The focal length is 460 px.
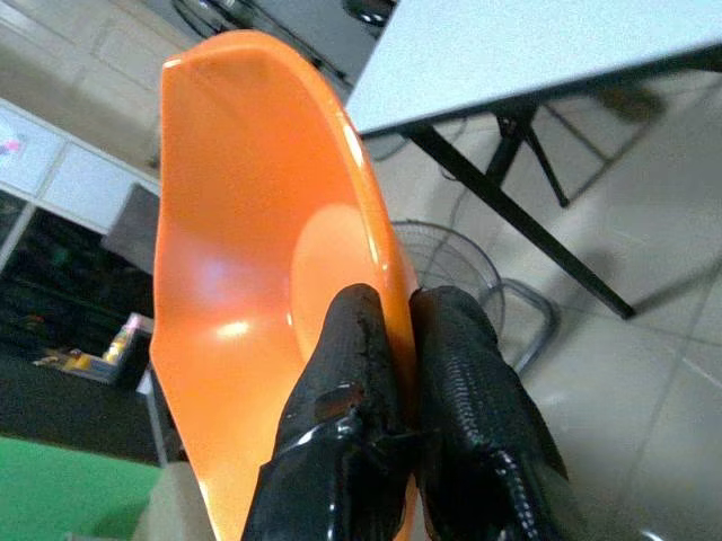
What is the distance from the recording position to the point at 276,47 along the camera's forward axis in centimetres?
10.6

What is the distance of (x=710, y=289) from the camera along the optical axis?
74.1 centimetres

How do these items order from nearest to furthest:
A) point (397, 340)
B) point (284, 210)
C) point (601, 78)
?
point (397, 340) < point (284, 210) < point (601, 78)

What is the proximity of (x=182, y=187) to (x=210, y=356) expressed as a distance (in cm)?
7.8

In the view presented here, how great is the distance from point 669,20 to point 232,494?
1.139 ft

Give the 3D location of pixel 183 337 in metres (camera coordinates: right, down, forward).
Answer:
(-0.082, 0.033, 0.206)

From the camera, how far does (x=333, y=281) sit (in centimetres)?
15.9

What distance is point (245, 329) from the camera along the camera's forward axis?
206 millimetres

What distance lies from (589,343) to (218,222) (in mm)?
851

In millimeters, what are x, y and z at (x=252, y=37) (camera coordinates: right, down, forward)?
(-28, -57, 112)

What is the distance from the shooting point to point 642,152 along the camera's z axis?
3.018 feet

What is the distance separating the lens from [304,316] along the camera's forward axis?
18.9cm

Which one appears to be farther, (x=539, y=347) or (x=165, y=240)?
(x=539, y=347)

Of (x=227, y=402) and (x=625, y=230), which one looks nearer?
(x=227, y=402)

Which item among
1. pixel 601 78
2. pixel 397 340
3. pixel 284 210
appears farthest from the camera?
pixel 601 78

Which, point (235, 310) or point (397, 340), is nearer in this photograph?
point (397, 340)

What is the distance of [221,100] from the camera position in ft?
0.466

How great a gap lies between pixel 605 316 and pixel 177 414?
2.787 feet

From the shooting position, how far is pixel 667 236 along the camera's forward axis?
2.687 feet

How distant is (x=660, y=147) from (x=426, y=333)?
1029mm

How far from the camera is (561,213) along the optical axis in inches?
40.89

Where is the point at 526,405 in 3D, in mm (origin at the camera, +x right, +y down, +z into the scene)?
(23, 20, 64)

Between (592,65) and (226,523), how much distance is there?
1.112 feet
